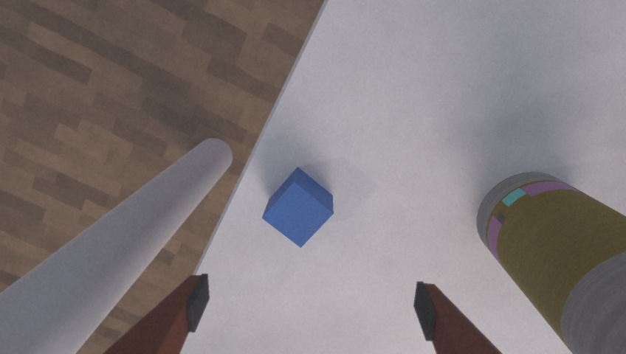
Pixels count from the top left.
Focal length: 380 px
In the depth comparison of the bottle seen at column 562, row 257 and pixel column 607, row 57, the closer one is the bottle seen at column 562, row 257.
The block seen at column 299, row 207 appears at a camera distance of 0.209 m.
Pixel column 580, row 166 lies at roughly 0.226 m from the camera.
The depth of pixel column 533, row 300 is 0.177 m.
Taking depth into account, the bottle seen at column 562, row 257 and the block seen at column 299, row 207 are 0.123 m apart.
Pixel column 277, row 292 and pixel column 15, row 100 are 1.006 m apart.
